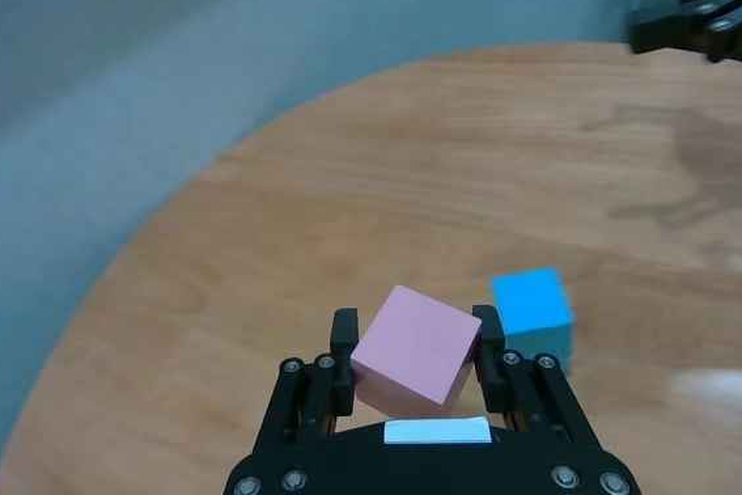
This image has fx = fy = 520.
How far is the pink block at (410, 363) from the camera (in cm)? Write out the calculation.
Actual size ≈ 3.9 cm
Edge pixels: (385, 414), (441, 303)
Size in pixels = √((441 − 385)² + (414 − 303)²) = 124 px
Distance = focal length × actual size ÷ size in pixels = 520 × 3.9 ÷ 124 = 16.4 cm
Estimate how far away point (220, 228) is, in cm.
40.6
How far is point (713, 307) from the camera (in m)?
0.267
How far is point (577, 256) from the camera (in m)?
0.309
